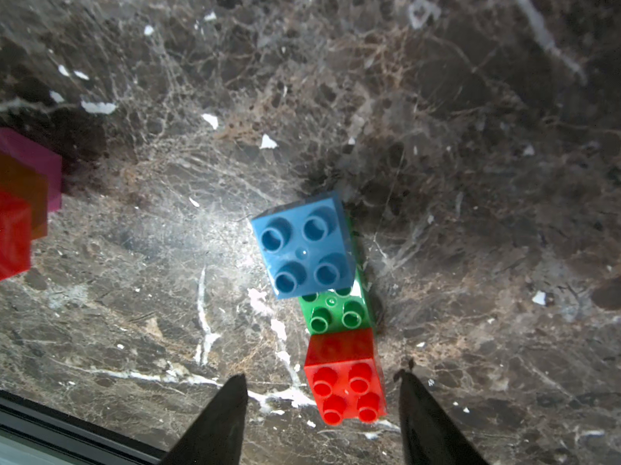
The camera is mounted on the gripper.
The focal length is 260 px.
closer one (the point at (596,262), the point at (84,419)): point at (596,262)
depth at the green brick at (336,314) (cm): 12.5
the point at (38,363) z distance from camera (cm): 21.1
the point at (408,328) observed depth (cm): 14.4
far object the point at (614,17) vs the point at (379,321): point at (379,321)
